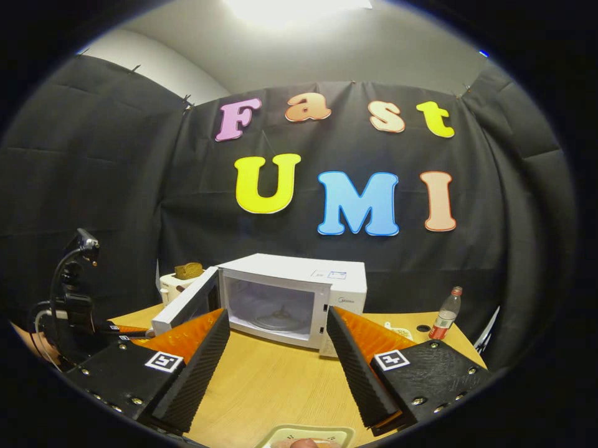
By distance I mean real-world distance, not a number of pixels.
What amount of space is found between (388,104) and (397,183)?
52.4cm

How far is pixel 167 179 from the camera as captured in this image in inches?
40.08

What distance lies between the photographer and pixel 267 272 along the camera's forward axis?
0.503m

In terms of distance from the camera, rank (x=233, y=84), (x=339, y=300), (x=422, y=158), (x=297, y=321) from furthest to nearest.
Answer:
(x=233, y=84) > (x=422, y=158) > (x=297, y=321) > (x=339, y=300)

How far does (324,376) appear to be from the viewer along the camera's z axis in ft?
1.103

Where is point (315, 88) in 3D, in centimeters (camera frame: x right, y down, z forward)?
(12.5, -89.6, 91.1)

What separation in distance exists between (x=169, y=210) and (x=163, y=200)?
11.4cm

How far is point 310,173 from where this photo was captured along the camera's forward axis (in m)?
0.885

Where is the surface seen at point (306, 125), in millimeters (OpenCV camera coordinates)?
(53, -568, 899)

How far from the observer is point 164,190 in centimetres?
101.1

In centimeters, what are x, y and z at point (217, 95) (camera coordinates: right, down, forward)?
(-98.1, -191.1, 190.9)

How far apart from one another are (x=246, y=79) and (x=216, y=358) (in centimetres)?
283.4

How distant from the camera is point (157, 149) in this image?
91.3 cm

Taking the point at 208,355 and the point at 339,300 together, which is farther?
the point at 339,300

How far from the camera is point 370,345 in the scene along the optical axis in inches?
3.44

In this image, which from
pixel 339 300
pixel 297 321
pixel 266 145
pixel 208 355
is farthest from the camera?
pixel 266 145

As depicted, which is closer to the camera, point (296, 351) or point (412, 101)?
point (296, 351)

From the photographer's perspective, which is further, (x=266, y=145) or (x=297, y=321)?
(x=266, y=145)

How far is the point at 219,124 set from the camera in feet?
3.279

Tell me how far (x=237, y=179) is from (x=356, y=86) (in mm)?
928

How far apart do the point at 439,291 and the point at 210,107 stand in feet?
5.809

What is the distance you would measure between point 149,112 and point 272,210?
1157 mm

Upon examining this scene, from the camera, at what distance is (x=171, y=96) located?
0.964 meters
